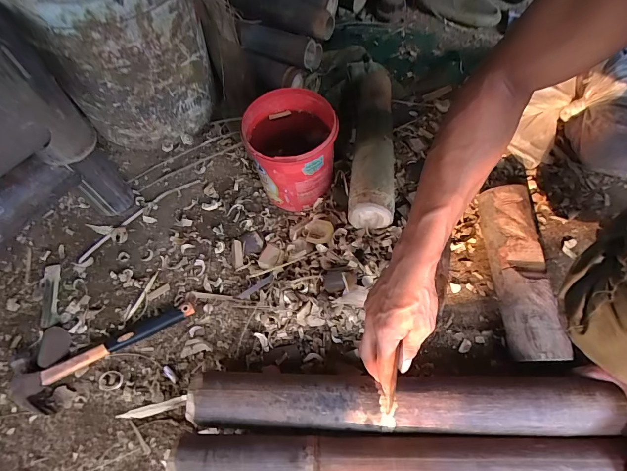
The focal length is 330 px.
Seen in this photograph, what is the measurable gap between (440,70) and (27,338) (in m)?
0.948

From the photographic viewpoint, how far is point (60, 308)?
53.0cm

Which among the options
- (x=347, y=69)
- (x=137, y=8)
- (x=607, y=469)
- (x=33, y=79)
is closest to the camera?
(x=33, y=79)

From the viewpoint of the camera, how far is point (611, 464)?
0.363m

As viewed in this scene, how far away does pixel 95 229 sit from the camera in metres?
0.591

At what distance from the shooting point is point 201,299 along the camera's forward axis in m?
0.530

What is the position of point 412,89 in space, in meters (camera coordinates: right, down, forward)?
(0.222, -0.328, 0.748)

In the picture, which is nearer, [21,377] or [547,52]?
[547,52]

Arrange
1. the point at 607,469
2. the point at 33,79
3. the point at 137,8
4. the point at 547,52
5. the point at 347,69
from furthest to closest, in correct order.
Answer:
the point at 347,69 > the point at 137,8 > the point at 607,469 > the point at 33,79 > the point at 547,52

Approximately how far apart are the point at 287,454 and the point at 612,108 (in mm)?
754

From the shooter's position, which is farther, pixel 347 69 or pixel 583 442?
pixel 347 69

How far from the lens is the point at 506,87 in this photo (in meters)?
0.324

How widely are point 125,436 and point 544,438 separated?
0.538 meters

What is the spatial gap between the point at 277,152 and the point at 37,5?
337mm

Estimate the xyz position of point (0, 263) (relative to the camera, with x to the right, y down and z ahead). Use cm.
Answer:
(-53.6, 4.8, 56.8)

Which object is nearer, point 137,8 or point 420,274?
point 420,274

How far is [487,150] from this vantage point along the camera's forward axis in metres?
0.350

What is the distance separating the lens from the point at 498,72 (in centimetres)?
32.3

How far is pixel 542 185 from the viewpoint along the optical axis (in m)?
0.622

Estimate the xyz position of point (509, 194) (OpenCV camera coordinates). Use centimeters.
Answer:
(32.0, -6.7, 54.4)

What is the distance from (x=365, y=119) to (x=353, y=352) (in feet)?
1.447

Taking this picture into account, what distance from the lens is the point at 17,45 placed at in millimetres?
298

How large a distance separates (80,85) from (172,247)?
291 mm
